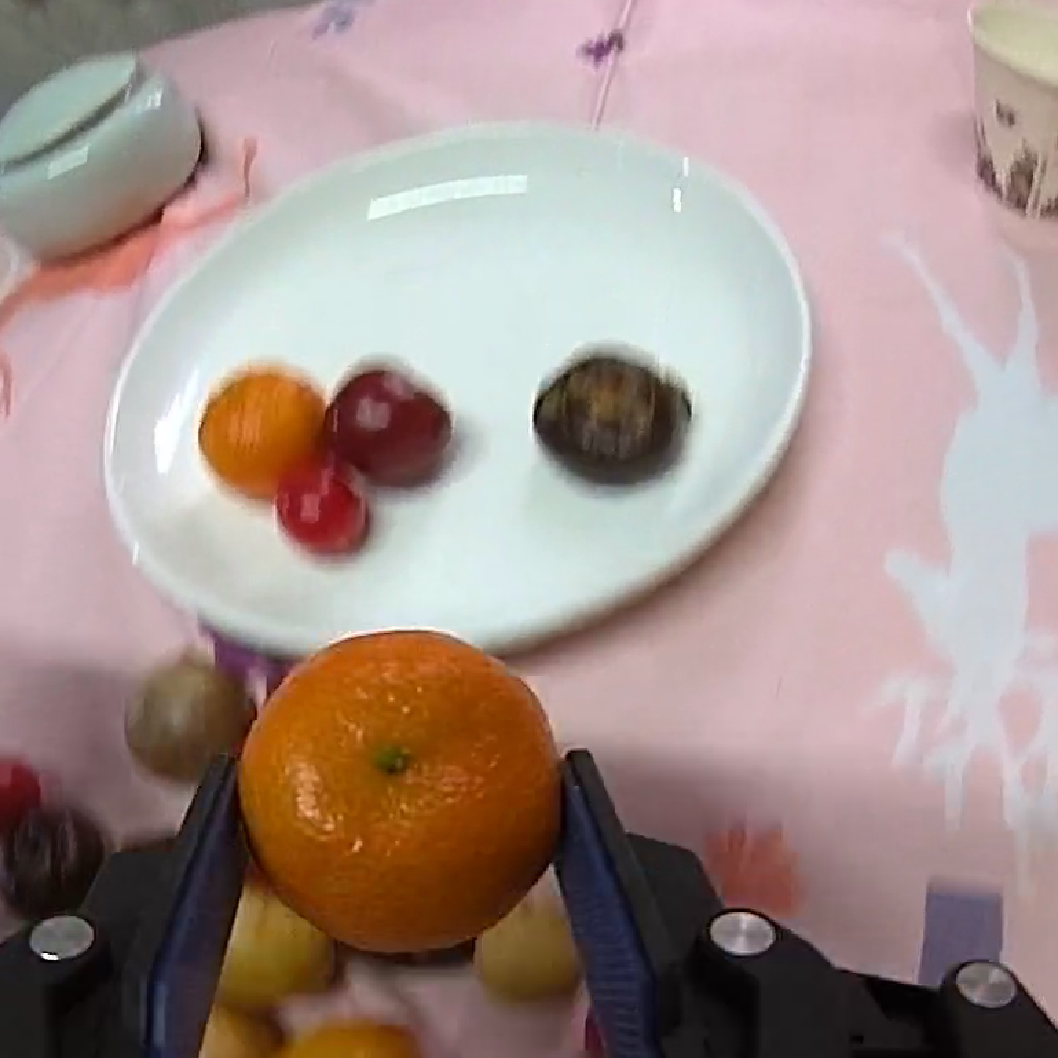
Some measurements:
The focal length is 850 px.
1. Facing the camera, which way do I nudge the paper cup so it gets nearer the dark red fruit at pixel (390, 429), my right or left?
right
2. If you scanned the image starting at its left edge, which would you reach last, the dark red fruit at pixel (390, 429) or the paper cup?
the paper cup
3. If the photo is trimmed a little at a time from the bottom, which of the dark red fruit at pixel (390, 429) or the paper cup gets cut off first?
the dark red fruit
